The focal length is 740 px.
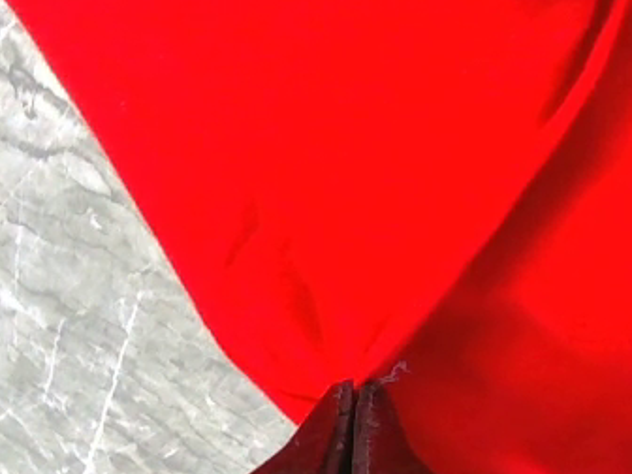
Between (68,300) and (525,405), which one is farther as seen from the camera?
(68,300)

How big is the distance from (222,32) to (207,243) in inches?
1.88

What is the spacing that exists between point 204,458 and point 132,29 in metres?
0.125

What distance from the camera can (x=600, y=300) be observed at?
5.56 inches

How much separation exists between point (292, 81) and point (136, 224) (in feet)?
0.226

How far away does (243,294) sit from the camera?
0.578 feet

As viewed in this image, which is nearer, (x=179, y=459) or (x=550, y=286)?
(x=550, y=286)

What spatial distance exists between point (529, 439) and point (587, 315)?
34 mm

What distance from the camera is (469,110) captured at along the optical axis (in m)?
0.143

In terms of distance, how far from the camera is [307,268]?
0.555ft

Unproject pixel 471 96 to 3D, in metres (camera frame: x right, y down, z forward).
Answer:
(0.030, -0.027, 0.142)

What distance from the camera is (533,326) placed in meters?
0.150

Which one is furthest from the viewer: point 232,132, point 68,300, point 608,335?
point 68,300

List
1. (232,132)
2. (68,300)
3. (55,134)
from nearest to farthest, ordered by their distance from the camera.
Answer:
(232,132), (55,134), (68,300)

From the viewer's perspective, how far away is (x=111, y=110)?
0.588 ft

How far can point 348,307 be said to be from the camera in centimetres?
16.6

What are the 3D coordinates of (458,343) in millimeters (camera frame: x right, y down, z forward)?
(31, 23, 159)

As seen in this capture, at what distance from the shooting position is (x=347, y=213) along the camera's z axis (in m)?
0.161

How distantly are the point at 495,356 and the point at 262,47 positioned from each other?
8.1 cm

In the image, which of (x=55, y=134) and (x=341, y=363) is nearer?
(x=341, y=363)

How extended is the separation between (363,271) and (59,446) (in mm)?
151

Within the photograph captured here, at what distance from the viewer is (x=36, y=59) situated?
19.9cm

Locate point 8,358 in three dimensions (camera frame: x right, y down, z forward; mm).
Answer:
(-101, 41, 251)
